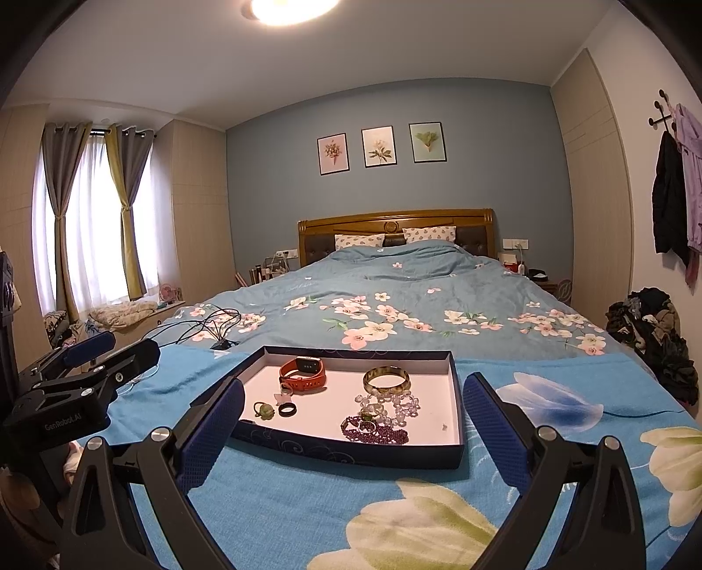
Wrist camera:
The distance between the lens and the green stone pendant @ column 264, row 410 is 12 inches.
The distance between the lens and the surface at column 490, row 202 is 80 inches.
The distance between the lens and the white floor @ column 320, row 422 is 11 inches.
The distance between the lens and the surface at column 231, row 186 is 106 inches.
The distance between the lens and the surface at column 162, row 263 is 88 inches.
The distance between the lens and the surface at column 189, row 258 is 91 inches.
